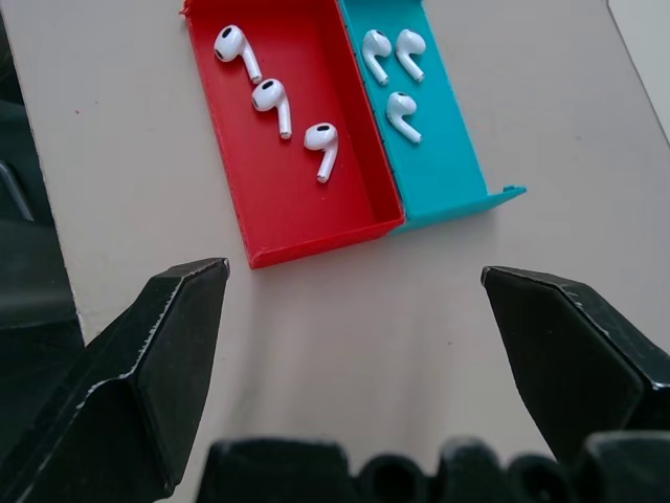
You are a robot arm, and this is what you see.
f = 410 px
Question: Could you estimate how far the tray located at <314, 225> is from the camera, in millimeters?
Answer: Estimated at 210 mm.

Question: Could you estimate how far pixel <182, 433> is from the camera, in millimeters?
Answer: Estimated at 71 mm.

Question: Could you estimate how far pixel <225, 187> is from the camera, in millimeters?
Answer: Estimated at 205 mm.

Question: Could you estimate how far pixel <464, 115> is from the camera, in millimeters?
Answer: Estimated at 247 mm.

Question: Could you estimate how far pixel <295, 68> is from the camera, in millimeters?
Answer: Estimated at 226 mm.

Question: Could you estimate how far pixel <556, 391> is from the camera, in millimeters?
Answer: Estimated at 75 mm.

